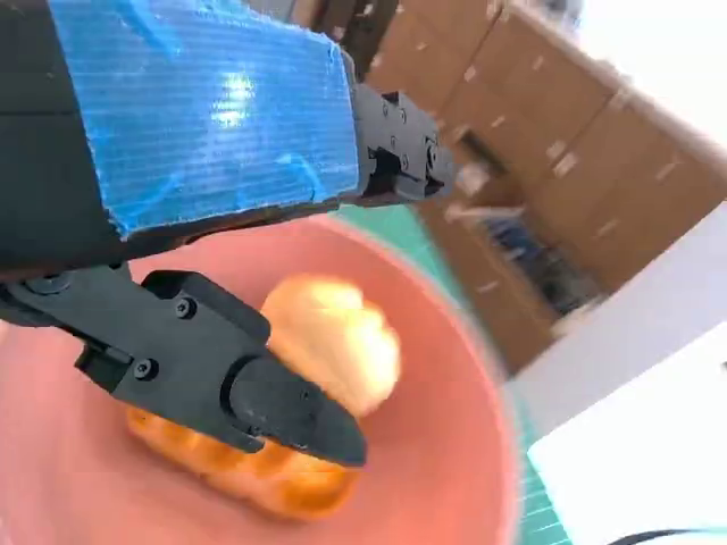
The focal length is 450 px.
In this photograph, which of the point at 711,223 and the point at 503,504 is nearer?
the point at 503,504

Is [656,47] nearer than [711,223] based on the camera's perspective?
No

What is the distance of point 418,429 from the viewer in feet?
0.805

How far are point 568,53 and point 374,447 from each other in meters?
1.726

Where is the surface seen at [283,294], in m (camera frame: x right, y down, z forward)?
(-0.037, 0.009, 0.213)

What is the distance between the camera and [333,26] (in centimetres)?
259.4

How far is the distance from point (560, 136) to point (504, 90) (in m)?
0.324

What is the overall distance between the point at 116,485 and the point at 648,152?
161.3 centimetres

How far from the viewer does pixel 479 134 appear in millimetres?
1847

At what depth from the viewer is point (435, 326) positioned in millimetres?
255

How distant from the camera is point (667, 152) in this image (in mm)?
1329

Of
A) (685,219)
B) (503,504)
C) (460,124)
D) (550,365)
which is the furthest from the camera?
(460,124)

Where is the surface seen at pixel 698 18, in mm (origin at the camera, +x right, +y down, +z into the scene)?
(1087, -831, 1433)

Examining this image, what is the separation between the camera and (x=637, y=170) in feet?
4.570

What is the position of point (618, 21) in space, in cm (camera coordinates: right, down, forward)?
(94.8, -94.1, 163.1)

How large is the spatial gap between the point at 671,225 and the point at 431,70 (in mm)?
1235

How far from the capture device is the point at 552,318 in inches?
51.98

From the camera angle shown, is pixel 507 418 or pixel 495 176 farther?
pixel 495 176

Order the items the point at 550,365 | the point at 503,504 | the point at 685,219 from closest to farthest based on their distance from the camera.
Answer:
the point at 503,504, the point at 550,365, the point at 685,219

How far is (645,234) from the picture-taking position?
1.386 meters

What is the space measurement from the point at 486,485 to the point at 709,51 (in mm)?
1790

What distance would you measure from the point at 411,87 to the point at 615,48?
868 mm

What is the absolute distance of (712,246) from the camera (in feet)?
2.326
